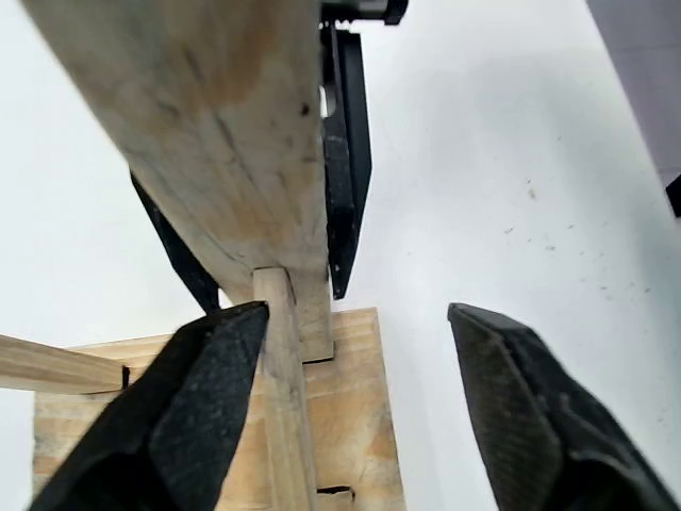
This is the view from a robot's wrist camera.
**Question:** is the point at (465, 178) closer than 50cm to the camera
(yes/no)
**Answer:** yes

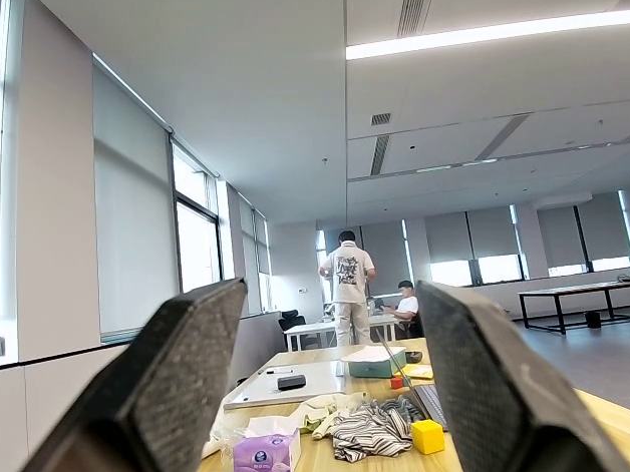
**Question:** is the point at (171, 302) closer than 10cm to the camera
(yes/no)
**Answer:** yes

